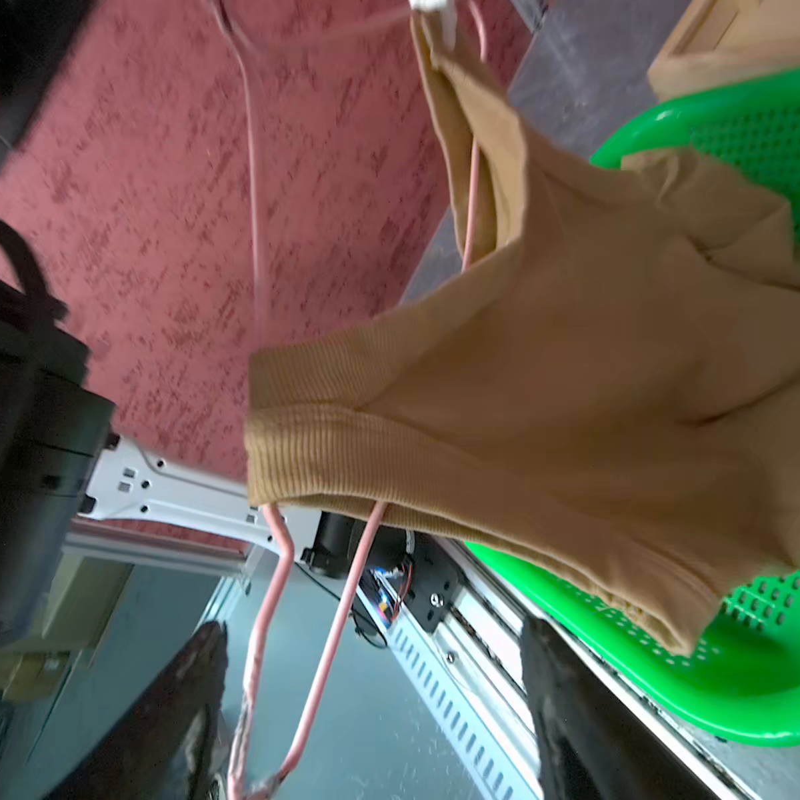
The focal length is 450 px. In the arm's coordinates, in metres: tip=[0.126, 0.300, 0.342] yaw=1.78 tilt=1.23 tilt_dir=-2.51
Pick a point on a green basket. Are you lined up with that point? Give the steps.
Green basket: at (774, 713)
Spot straight below the gripper: (733, 681)
Gap right in the image ≈ 0.017 m
Gap up in the image ≈ -0.013 m
Image right, in the arm's axes = (cos(yaw), sin(yaw)) = (cos(1.78), sin(1.78)) = (-0.208, 0.978)
Image up, in the arm's axes = (-sin(yaw), cos(yaw)) = (-0.978, -0.208)
Move = gap right * image right + gap up * image up = 0.017 * (-0.208, 0.978) + (-0.013) * (-0.978, -0.208) = (0.009, 0.019) m
New position = tip + move = (0.126, 0.300) + (0.009, 0.019) = (0.135, 0.319) m
Distance to move = sqrt(0.009^2 + 0.019^2) = 0.021 m
Lined up (within 0.02 m)? 0.021 >= 0.02, so no
